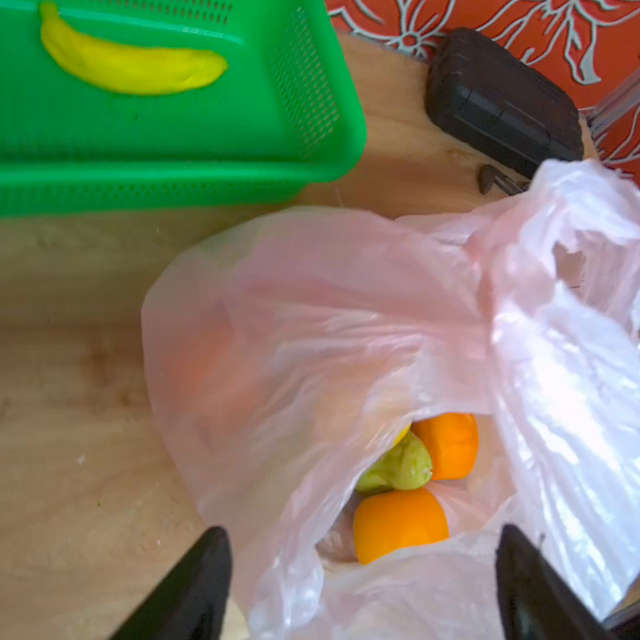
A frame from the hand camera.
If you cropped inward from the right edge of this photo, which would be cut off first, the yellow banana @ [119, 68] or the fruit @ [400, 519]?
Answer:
the fruit
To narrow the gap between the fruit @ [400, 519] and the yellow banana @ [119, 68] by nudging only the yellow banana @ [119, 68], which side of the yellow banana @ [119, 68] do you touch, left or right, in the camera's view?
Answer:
left
